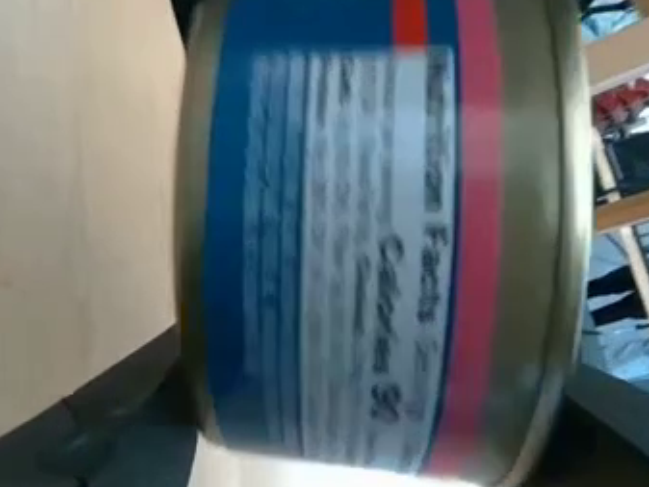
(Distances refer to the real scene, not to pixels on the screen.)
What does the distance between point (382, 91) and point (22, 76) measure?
0.374 feet

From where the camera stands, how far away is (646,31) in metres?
0.257

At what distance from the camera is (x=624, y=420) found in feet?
0.235

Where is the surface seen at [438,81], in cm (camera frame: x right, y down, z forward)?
(1.3, -1.8, 7.0)

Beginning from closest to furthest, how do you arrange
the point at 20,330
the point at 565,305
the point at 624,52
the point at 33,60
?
1. the point at 565,305
2. the point at 20,330
3. the point at 33,60
4. the point at 624,52

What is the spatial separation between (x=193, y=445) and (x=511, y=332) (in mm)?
49

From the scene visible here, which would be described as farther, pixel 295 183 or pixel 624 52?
pixel 624 52

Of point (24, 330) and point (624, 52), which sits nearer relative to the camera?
point (24, 330)

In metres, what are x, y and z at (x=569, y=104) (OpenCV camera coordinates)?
(0.026, -0.015, 0.069)

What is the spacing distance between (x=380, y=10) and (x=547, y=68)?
0.80 inches

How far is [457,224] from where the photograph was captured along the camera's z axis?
0.226 feet

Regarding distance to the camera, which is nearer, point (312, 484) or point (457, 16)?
point (457, 16)

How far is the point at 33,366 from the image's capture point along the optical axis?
0.418 ft

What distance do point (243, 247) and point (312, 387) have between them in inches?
0.77

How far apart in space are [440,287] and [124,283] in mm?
107

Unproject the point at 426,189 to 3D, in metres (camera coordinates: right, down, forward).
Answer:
(0.011, -0.006, 0.069)

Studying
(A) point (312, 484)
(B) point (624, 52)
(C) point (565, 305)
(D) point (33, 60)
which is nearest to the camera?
(C) point (565, 305)

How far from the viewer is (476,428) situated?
0.253 ft

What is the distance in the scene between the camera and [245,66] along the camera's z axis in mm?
72

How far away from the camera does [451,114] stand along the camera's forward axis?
7.0 centimetres

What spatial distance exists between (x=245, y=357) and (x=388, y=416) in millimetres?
19

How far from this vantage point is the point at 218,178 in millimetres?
71

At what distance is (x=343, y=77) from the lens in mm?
71
